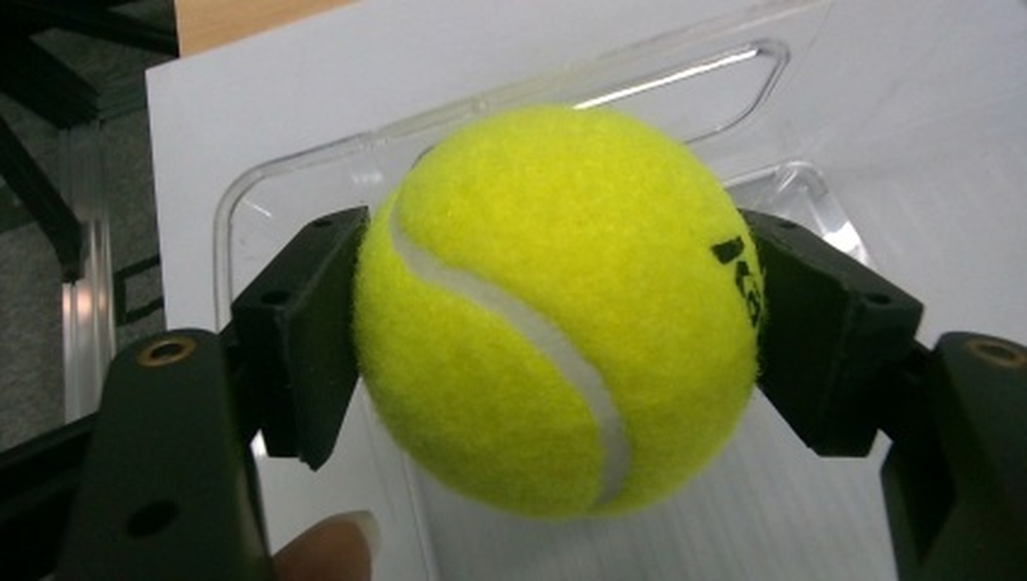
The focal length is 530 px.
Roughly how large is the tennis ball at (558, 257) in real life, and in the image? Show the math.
Actual span ≈ 6.8 cm
Edges: (558, 107), (558, 516)
Span in the image = 516 - 107 = 409 px
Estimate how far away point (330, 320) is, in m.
0.085
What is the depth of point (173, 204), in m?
0.194
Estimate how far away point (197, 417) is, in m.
0.062
